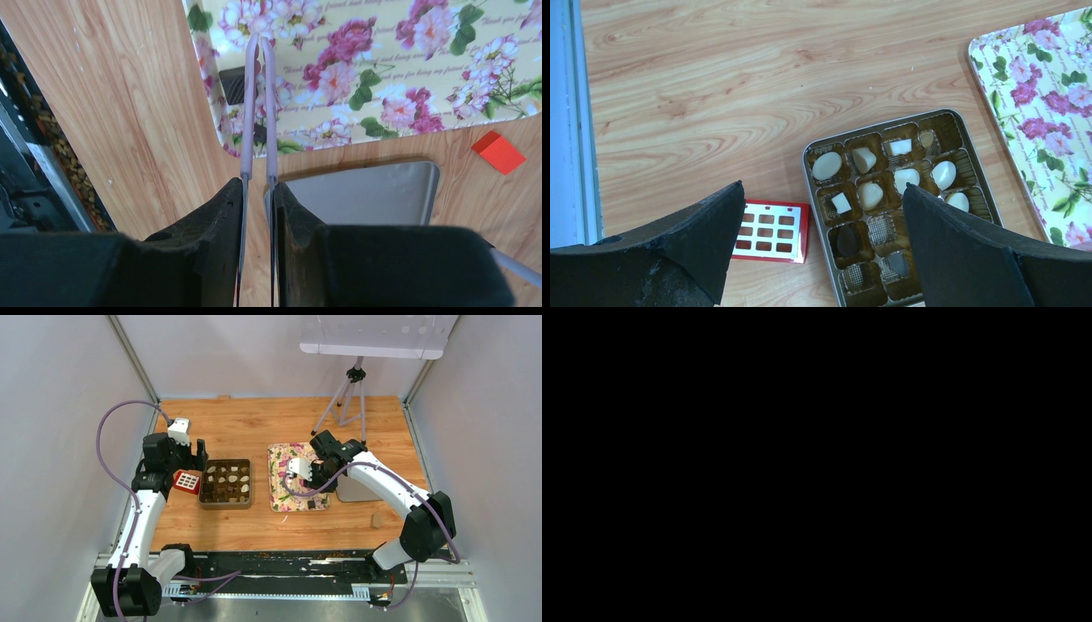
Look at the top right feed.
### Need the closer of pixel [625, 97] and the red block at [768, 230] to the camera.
the red block at [768, 230]

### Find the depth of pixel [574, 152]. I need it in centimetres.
38.8 cm

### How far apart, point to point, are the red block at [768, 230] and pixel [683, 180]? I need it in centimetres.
13.2 cm

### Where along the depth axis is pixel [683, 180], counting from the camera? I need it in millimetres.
339 mm

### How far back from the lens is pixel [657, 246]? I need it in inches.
2.8 in

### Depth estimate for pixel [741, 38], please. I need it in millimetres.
378 mm

